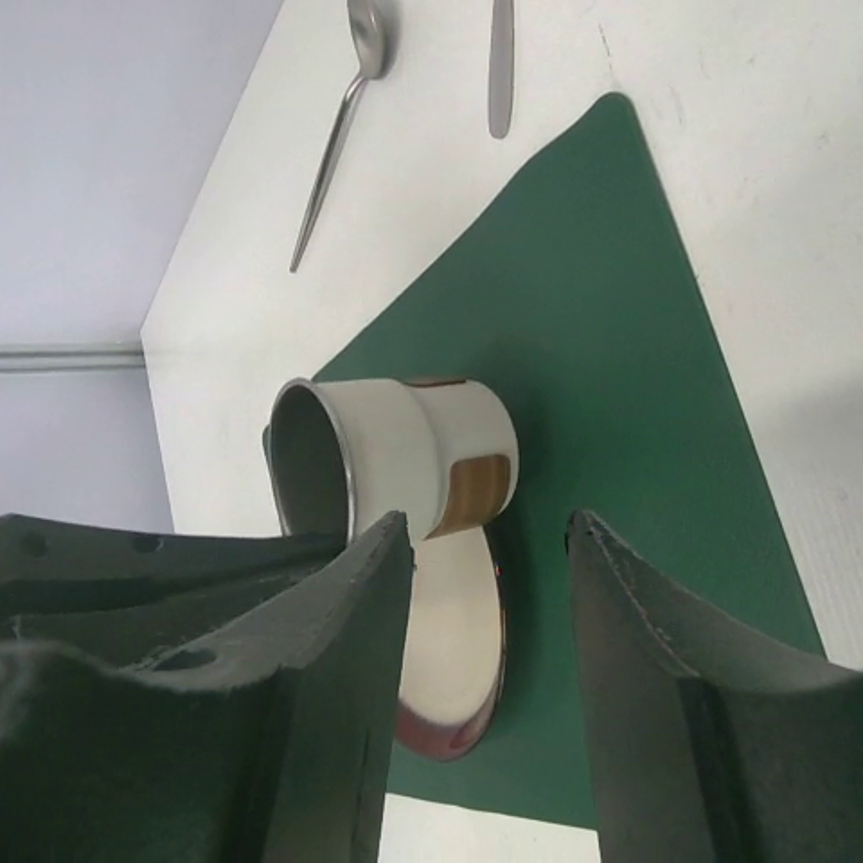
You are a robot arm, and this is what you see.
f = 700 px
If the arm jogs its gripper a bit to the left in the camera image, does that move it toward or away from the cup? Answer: toward
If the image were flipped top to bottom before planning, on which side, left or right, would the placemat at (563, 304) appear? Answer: right
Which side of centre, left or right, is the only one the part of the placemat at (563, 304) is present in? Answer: right
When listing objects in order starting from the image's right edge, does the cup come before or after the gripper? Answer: after
